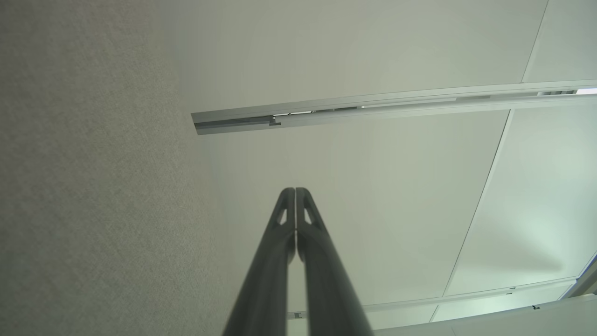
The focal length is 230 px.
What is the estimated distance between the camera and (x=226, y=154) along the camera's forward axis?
2.444 ft

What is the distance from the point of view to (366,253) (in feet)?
3.213

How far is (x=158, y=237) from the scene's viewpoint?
232 millimetres

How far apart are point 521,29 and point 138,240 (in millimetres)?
987

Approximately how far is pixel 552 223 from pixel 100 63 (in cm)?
155.7

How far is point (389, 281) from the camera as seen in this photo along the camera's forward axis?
1.070 meters

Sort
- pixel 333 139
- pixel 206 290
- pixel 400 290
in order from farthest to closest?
pixel 400 290
pixel 333 139
pixel 206 290

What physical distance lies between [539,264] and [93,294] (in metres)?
1.712

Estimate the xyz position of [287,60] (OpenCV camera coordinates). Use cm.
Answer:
(-3.0, -31.6, 61.2)

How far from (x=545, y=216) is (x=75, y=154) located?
147.5 cm

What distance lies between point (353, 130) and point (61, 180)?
69.2 cm

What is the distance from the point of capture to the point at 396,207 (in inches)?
34.42

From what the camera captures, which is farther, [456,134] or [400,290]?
[400,290]

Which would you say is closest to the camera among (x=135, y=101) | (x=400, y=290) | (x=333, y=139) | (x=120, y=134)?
(x=120, y=134)

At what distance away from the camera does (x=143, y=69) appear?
9.57 inches

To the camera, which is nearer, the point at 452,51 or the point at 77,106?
the point at 77,106

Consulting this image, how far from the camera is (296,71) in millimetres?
627

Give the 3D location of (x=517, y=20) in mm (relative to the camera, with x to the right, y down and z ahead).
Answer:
(606, -432, 588)

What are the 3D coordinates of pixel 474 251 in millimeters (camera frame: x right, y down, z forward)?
(804, 341, 1014)

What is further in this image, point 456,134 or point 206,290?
point 456,134

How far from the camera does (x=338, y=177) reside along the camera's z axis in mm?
801

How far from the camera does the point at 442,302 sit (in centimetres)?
118.7

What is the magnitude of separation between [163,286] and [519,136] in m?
1.075
